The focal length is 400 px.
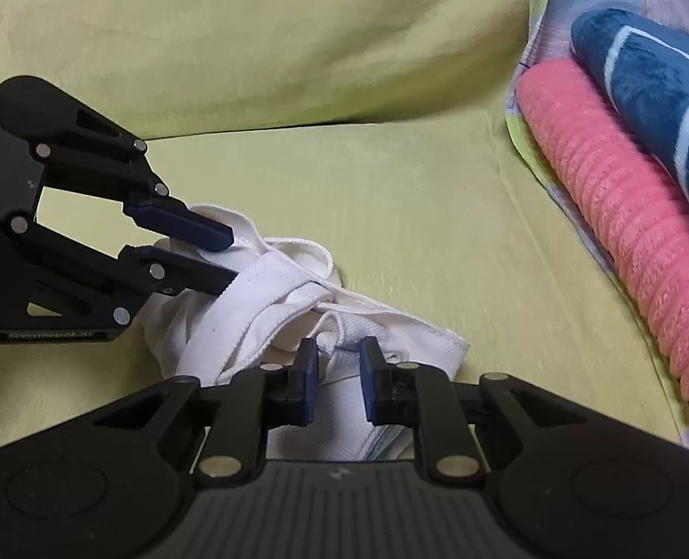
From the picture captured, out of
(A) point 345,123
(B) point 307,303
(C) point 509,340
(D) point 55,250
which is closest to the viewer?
(D) point 55,250

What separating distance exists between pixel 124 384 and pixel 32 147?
0.131 meters

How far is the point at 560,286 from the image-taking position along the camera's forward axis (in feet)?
0.897

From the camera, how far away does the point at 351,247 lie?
29.6cm

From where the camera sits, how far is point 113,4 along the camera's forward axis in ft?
1.363

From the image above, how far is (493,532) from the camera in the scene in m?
0.041

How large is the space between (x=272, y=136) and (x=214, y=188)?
0.148 m

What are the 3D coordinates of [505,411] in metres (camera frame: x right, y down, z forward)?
(0.031, 0.026, 0.071)

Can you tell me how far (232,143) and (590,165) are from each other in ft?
1.331

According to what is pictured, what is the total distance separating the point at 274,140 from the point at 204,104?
0.132m

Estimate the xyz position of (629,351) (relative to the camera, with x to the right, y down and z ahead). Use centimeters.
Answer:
(18.3, 5.0, 21.2)

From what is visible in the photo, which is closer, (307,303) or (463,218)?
(307,303)

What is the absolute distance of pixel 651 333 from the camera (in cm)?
20.9

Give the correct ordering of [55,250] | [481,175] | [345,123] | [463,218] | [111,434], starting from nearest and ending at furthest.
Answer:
[111,434] < [55,250] < [463,218] < [481,175] < [345,123]

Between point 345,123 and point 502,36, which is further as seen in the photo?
point 345,123

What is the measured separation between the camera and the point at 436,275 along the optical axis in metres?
0.276

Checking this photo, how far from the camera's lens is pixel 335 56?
17.58 inches

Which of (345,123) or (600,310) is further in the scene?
(345,123)

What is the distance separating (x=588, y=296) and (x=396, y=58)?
359 millimetres

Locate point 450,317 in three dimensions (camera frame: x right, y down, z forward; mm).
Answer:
(66, 24, 245)

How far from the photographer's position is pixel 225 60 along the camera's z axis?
0.459 metres

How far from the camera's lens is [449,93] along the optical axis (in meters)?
0.487

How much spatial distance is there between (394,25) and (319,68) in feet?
0.361
